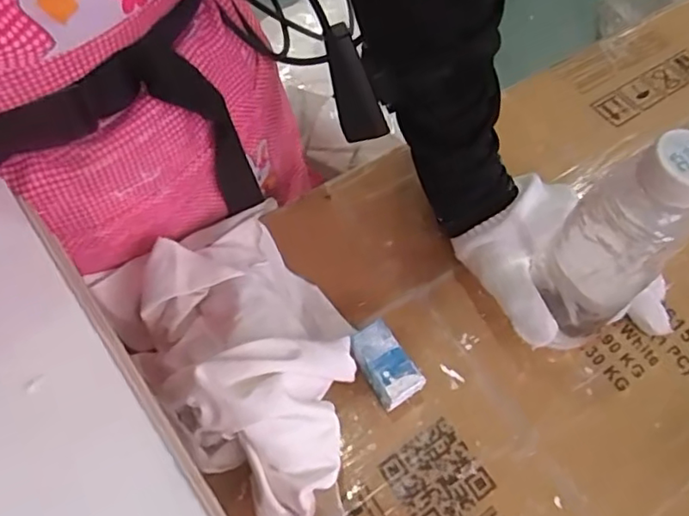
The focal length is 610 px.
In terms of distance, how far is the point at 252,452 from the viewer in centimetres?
31.4

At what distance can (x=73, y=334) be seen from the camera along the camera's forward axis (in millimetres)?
246

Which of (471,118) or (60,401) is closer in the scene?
(60,401)

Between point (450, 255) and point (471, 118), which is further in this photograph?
point (450, 255)

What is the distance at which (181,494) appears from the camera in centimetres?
21.8

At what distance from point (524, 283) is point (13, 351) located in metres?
0.267

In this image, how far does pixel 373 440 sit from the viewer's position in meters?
0.369

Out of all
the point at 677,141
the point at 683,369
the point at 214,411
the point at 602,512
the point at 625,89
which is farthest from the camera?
the point at 625,89

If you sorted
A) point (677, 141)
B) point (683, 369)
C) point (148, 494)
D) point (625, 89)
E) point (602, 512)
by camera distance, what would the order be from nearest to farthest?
point (148, 494), point (677, 141), point (602, 512), point (683, 369), point (625, 89)

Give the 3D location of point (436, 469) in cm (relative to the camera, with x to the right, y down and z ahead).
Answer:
(5.5, 12.4, 36.0)

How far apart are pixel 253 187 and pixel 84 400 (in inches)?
9.63

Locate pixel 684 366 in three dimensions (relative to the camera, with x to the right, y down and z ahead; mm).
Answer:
(223, 71, 384)

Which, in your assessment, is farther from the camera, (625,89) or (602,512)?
(625,89)

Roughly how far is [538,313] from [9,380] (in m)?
0.269

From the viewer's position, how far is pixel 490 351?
396 millimetres

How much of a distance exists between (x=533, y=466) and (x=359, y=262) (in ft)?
0.568

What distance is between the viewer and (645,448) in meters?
0.362

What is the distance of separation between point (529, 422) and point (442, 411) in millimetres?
54

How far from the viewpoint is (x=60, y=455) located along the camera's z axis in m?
0.225

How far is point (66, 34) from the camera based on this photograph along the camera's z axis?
23.0 centimetres

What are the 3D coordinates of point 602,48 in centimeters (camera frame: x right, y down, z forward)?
(24.7, -20.0, 54.9)

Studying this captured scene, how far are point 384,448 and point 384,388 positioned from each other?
0.037 meters

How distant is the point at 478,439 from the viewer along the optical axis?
0.369 m
